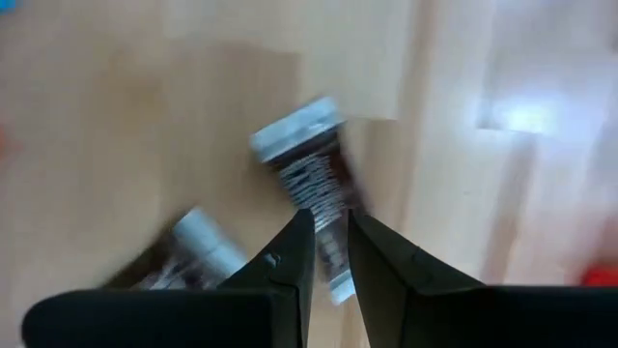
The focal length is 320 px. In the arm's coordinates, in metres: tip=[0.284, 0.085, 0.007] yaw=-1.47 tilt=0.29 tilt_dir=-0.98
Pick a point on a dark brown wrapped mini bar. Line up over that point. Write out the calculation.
Dark brown wrapped mini bar: pixel (311, 188)
Where the gripper would land: (325, 210)
Gap right in the image ≈ -0.005 m
Gap up in the image ≈ 0.010 m
Image right, in the arm's axes = (cos(yaw), sin(yaw)) = (cos(-1.47), sin(-1.47)) = (0.101, -0.995)
Image up, in the arm's axes = (-sin(yaw), cos(yaw)) = (0.995, 0.101)
Move = gap right × image right + gap up × image up = -0.005 × (0.101, -0.995) + 0.010 × (0.995, 0.101) = (0.009, 0.006) m
New position = tip + move = (0.284, 0.085) + (0.009, 0.006) = (0.293, 0.091) m
Length of the move = √(0.009² + 0.006²) = 0.011 m
Already lined up (within 0.02 m)? 0.011 < 0.02, so yes
